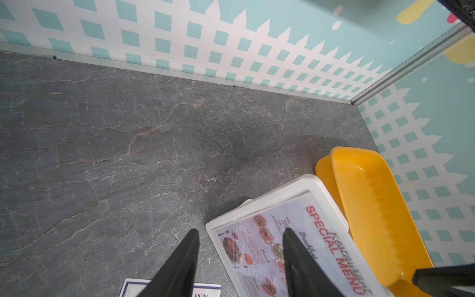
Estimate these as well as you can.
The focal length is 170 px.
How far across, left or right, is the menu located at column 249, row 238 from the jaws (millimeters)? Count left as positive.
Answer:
-14
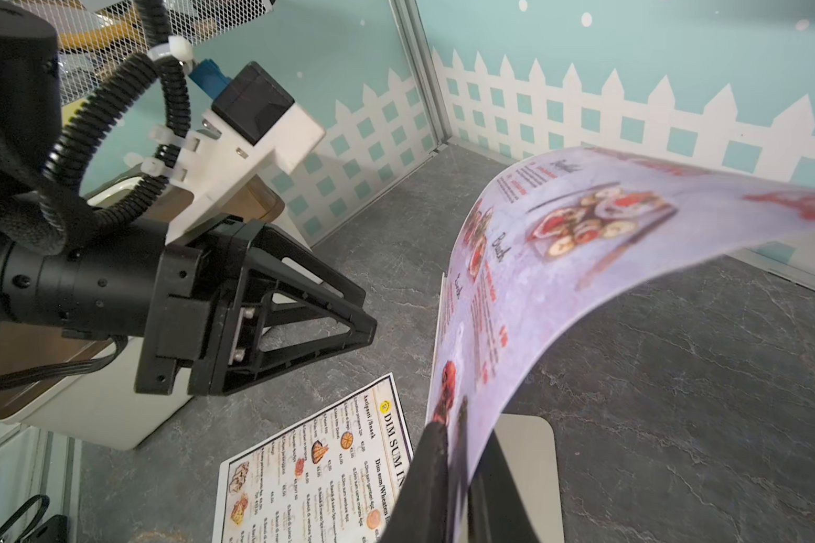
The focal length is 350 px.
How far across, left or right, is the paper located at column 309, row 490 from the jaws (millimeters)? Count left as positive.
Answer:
+149
